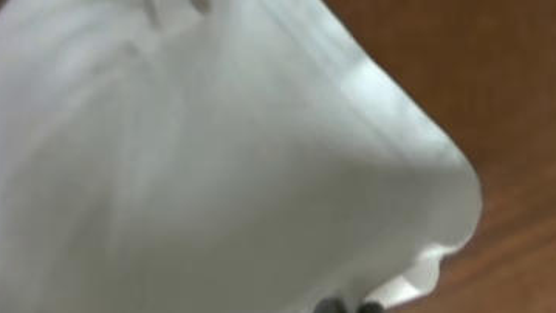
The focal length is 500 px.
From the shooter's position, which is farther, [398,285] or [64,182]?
[64,182]

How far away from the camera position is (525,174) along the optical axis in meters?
0.18

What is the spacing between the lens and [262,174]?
0.24 metres

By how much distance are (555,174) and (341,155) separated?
8.7 centimetres

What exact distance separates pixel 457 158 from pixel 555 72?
1.92 inches

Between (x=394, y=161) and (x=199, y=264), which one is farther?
(x=199, y=264)

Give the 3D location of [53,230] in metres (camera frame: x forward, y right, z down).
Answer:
(0.325, -0.133, 0.044)

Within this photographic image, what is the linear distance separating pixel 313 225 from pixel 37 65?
19.3cm

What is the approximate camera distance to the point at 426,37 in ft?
0.63

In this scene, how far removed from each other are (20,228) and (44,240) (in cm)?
2.1

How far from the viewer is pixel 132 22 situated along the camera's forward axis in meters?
0.27

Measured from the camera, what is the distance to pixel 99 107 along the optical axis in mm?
290

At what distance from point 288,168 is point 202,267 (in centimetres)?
7.6

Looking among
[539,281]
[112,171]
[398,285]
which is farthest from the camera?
[112,171]

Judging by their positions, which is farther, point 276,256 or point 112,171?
point 112,171

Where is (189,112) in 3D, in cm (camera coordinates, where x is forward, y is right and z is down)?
(25.9, -4.3, -2.2)

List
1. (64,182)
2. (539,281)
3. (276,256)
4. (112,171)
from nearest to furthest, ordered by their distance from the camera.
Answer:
(539,281), (276,256), (112,171), (64,182)

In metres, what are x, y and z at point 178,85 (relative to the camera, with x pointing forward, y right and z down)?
(0.260, -0.048, -0.035)

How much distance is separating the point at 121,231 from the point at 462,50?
0.21 m

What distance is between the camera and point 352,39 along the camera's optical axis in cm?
20.9

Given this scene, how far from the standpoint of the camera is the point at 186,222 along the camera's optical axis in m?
0.27

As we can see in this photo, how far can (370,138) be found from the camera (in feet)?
0.69

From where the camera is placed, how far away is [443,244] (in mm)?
201
